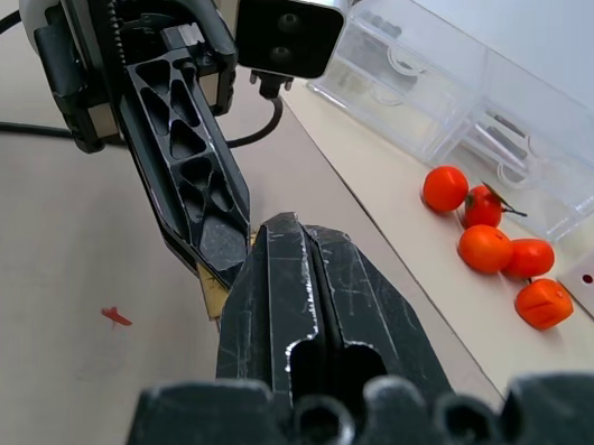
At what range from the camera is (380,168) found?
1.374 ft

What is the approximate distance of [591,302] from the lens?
404 mm

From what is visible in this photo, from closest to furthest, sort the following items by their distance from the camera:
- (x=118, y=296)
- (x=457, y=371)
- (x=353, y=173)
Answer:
(x=118, y=296) < (x=457, y=371) < (x=353, y=173)

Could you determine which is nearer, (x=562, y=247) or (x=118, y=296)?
(x=118, y=296)

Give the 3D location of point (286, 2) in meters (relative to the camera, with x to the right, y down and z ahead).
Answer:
(-0.004, -0.078, 0.153)

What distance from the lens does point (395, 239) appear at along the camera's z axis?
0.36 m

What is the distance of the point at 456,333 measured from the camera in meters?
0.32

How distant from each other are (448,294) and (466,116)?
0.18 m

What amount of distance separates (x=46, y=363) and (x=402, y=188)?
0.32 meters

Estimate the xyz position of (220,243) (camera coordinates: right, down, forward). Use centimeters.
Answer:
(-2.0, 0.6, 11.6)

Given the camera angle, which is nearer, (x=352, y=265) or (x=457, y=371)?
(x=352, y=265)

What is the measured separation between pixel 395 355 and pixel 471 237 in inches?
13.44

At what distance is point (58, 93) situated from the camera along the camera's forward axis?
0.406 feet

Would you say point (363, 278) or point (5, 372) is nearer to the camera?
point (363, 278)

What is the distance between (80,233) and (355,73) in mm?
306

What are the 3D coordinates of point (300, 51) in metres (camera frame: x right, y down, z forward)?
(0.002, -0.068, 0.173)

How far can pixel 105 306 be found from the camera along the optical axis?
21.6 centimetres

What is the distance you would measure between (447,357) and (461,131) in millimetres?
226

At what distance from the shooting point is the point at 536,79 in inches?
20.96

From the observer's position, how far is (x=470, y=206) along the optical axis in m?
0.40

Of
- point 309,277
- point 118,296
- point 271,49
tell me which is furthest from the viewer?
point 118,296

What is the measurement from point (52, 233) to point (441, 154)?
0.36 m

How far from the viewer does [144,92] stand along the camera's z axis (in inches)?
4.89
